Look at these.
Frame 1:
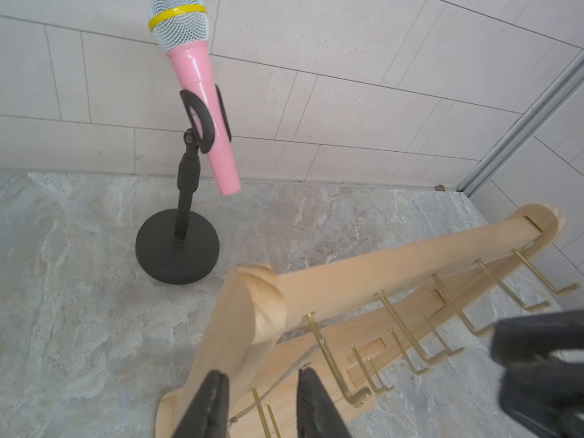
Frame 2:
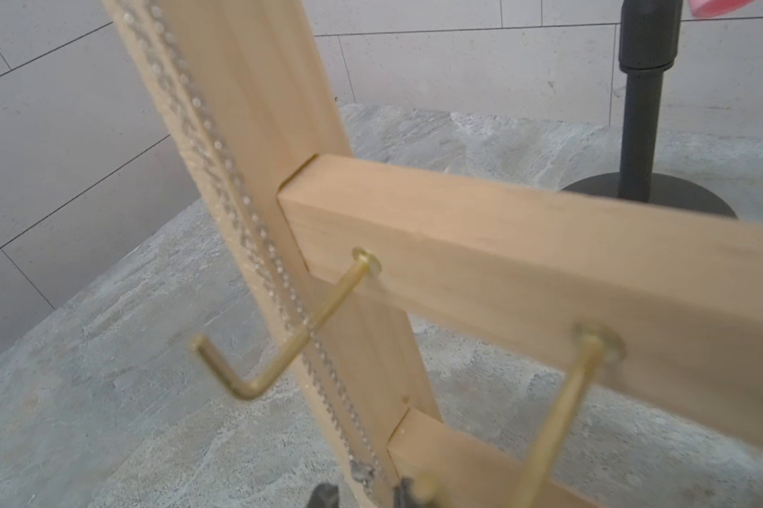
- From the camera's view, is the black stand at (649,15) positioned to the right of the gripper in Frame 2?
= Yes
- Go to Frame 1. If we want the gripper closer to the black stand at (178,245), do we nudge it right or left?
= left
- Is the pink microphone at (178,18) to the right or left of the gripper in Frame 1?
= left
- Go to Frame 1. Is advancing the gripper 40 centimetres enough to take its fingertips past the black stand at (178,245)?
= Yes
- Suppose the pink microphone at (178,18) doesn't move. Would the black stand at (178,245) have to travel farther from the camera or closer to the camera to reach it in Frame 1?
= closer
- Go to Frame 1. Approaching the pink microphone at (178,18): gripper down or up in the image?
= up
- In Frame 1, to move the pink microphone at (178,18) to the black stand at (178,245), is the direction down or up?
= down
